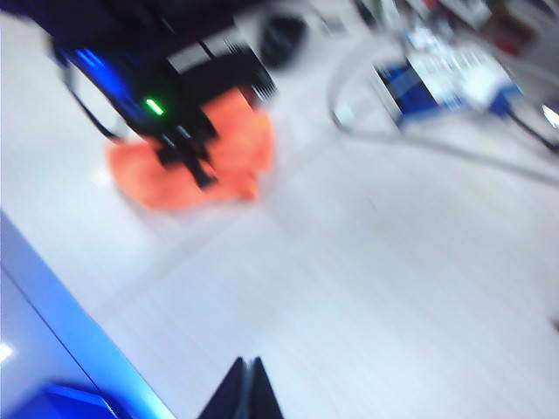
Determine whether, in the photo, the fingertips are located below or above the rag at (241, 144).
In the photo, the fingertips are below the rag at (241, 144).

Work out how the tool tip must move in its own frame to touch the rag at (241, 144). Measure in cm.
The gripper should go 4 centimeters left, 7 centimeters down and 31 centimeters forward.

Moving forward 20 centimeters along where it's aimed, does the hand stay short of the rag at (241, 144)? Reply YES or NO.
YES

